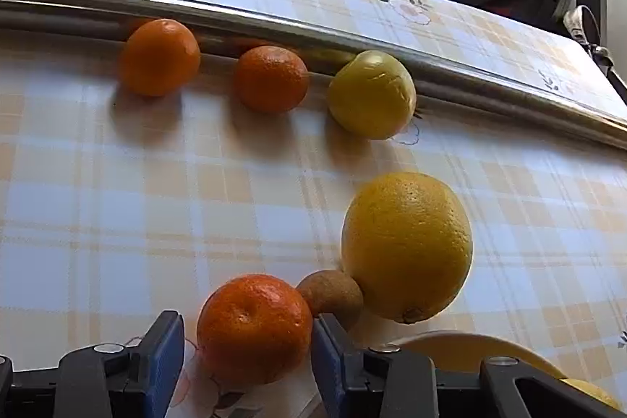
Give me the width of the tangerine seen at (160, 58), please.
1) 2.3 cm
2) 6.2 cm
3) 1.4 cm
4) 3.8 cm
4) 3.8 cm

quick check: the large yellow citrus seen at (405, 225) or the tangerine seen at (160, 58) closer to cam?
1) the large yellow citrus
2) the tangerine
1) the large yellow citrus

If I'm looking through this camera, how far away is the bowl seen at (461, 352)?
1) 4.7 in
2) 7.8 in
2) 7.8 in

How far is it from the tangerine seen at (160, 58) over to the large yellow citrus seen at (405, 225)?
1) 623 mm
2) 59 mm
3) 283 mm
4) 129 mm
4) 129 mm

